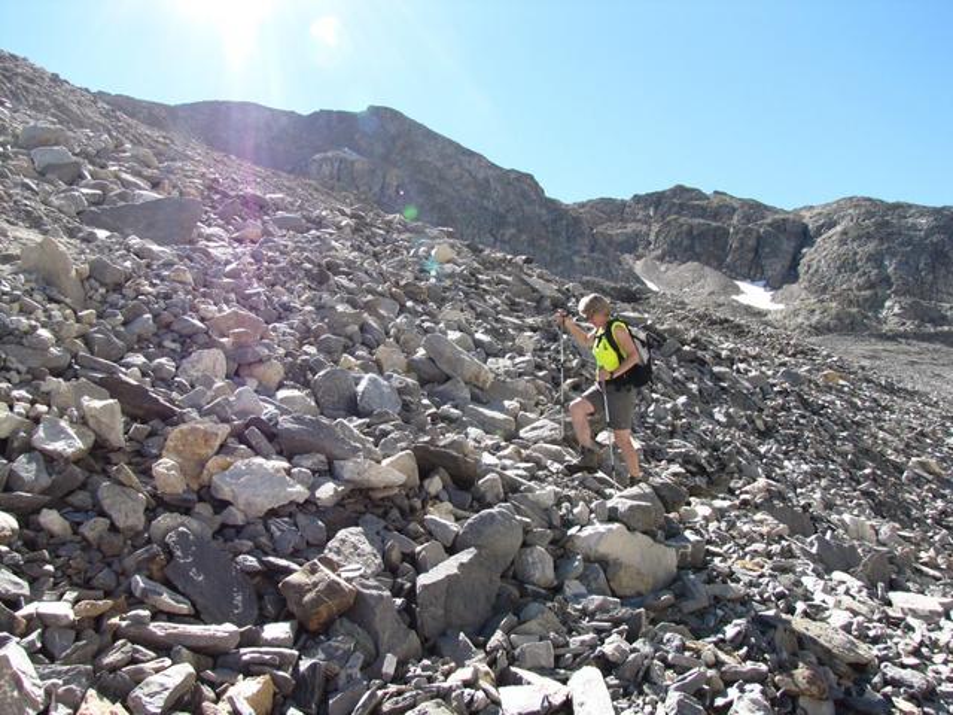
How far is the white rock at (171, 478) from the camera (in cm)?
446.3
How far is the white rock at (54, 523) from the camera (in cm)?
395.7
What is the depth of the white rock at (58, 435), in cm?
432.4
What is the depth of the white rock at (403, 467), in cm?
527.7
